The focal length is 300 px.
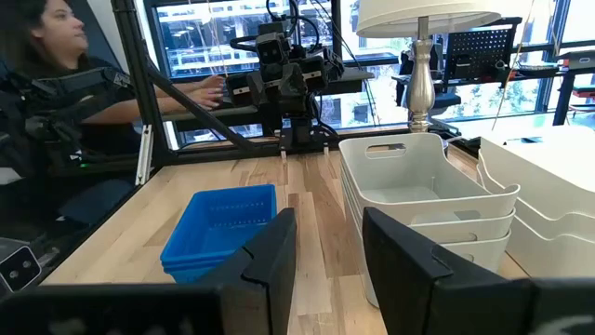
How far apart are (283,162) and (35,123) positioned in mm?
579

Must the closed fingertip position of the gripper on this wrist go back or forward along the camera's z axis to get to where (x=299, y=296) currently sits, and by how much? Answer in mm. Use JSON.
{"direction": "forward", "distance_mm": 217}

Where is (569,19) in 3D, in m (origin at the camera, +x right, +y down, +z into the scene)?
(2.907, -1.617, 3.239)

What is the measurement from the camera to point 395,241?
77 mm

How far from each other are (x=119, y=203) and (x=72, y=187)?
31.7cm

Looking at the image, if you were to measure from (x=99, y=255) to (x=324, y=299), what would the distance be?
325 mm

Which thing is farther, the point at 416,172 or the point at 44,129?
the point at 44,129

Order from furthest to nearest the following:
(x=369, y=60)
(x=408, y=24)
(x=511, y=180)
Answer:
1. (x=369, y=60)
2. (x=408, y=24)
3. (x=511, y=180)

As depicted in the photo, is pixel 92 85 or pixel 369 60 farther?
pixel 369 60

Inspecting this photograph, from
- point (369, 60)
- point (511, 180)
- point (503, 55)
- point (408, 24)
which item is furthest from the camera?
point (369, 60)

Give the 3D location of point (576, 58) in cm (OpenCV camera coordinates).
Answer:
(229.5, -91.8, 248.6)

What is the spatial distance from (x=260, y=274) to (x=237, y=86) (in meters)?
0.56

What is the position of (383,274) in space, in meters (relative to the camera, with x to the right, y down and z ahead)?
(0.023, 0.029, 0.084)

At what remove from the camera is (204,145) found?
34.68 inches

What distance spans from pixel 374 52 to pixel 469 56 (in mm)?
1757

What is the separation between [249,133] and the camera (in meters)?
0.90

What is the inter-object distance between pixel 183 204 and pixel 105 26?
2.80 meters

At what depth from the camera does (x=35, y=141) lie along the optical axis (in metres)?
0.70

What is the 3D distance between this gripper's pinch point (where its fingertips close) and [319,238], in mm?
325

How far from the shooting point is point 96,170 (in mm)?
768

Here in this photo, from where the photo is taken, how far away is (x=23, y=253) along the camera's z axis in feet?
1.34

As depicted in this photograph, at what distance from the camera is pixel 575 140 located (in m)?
0.39

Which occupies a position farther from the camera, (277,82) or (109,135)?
(109,135)

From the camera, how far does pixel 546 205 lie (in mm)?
293

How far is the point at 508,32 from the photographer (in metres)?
2.30

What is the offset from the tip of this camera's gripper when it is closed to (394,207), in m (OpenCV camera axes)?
(0.066, 0.014, 0.137)

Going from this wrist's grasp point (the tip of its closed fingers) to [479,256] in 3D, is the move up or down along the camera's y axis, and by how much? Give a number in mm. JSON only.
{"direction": "down", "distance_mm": 60}
